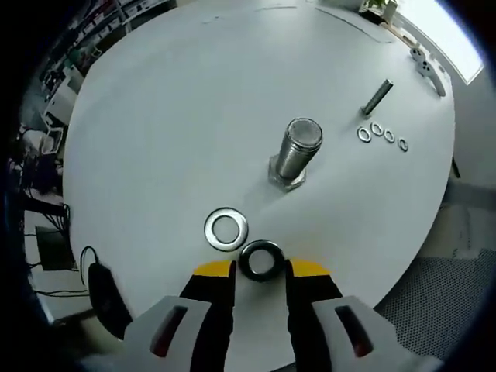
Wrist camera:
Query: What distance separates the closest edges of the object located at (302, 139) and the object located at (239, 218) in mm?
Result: Around 35 millimeters
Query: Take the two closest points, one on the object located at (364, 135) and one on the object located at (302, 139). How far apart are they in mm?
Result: Around 81 millimeters
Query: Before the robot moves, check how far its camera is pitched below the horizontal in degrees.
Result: Around 77 degrees
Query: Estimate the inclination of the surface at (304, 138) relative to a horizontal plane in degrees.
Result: Around 3 degrees
